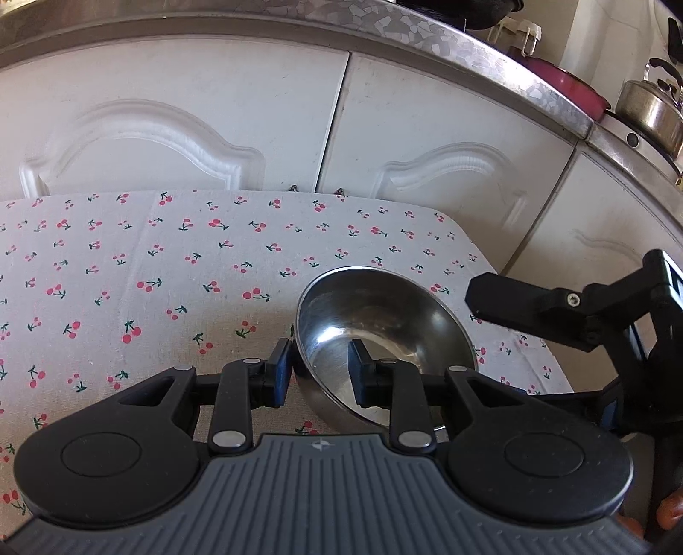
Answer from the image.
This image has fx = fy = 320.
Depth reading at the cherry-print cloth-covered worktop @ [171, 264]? About 204 mm
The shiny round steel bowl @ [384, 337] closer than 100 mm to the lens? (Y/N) N
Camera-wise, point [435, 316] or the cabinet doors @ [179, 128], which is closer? Point [435, 316]
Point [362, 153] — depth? About 304 mm
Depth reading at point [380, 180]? About 330 mm
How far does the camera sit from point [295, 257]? About 240 mm
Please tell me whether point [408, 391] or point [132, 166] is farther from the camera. Point [132, 166]
